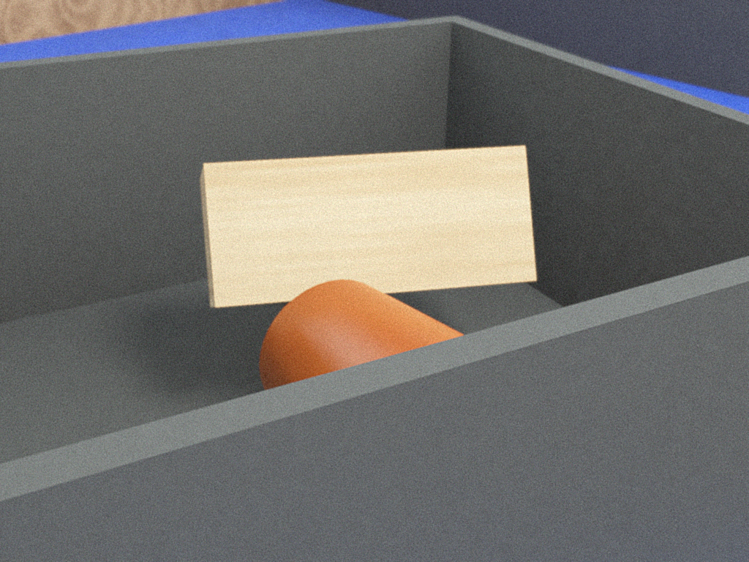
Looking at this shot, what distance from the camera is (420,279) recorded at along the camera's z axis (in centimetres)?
37.9

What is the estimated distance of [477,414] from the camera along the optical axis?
22.4 cm

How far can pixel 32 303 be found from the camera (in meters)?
0.471

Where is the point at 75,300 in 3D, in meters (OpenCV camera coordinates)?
(-0.142, 0.009, 0.482)

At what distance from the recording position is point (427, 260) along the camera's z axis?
380 mm

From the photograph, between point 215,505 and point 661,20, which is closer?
point 215,505

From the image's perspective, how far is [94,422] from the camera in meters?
0.398

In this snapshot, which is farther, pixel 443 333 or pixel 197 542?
pixel 443 333

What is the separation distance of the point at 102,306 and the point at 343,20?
0.681 meters

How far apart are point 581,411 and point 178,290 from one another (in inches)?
11.78

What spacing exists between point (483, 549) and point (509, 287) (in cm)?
27.8

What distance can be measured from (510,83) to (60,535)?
36.6cm

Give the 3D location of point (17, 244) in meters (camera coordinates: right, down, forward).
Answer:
(-0.161, -0.017, 0.456)

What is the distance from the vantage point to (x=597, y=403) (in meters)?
0.244

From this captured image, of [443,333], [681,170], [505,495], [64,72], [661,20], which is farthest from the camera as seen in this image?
[661,20]

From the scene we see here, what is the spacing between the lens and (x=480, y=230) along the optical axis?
38.4 centimetres

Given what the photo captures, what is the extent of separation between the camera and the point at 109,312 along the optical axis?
0.479 metres
